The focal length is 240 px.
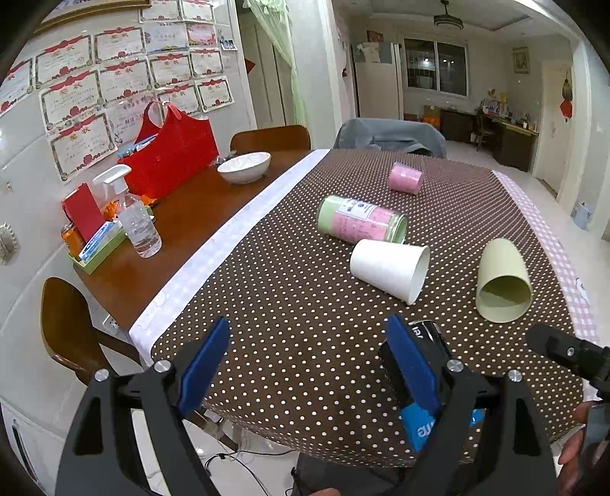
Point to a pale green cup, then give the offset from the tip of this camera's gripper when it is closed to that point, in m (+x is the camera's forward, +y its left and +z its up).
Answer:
[503,282], offset (0.121, -0.289, -0.005)

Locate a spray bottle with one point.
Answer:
(137, 225)

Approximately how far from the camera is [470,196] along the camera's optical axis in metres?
0.46

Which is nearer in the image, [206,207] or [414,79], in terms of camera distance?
[206,207]

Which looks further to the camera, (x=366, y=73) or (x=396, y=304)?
(x=366, y=73)

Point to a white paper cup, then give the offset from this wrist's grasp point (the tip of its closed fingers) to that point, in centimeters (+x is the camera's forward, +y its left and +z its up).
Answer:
(389, 267), offset (12.5, -9.5, 2.1)

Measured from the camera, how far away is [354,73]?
282.1 cm

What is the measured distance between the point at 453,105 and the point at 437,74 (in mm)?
726

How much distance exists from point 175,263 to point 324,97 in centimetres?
231.0

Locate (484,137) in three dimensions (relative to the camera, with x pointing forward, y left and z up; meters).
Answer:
(2.998, -3.302, 2.181)

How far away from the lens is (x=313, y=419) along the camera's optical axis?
0.605ft

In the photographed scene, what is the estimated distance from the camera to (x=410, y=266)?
0.24 m

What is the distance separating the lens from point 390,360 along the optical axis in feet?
0.68

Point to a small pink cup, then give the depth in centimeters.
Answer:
(404,178), 46.0 centimeters

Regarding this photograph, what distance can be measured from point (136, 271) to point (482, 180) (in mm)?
938

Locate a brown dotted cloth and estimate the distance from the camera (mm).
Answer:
(290, 290), 319 mm

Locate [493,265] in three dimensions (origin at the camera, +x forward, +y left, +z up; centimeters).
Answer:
(21.7, -22.7, -1.2)

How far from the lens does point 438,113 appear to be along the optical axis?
3488 mm

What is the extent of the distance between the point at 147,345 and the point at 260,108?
2.47m

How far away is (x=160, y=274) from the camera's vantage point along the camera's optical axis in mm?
387

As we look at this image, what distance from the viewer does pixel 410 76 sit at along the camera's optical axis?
11.081ft

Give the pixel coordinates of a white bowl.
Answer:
[244,166]

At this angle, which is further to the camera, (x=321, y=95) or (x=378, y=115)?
(x=378, y=115)
